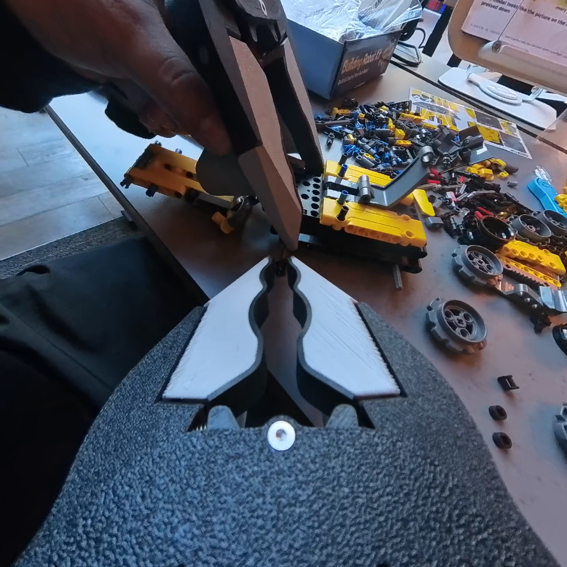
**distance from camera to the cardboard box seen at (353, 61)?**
30.2 cm.

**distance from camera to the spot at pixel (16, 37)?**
11.5 cm.

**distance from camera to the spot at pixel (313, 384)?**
7.1 cm.

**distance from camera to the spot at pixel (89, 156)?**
20.3 cm.

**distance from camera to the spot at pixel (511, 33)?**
34.8 cm.

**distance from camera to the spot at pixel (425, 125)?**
33.0 cm.

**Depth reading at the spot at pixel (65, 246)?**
89.3 cm.

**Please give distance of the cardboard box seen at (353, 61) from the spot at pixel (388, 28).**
10.3 cm.

